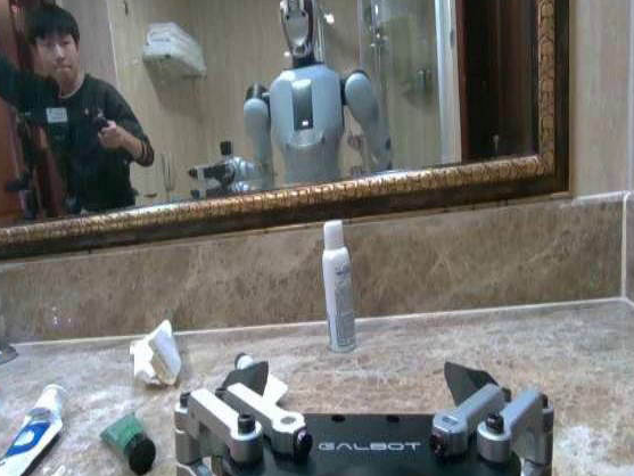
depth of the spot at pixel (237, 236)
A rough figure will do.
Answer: Looks like 65 centimetres.
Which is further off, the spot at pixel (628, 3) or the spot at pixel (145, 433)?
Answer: Farther: the spot at pixel (628, 3)
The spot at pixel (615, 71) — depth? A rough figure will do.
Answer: That's 53 centimetres.
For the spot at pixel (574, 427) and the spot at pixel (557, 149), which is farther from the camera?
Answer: I'd go with the spot at pixel (557, 149).
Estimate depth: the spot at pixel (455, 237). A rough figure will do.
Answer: I'd estimate 58 centimetres.
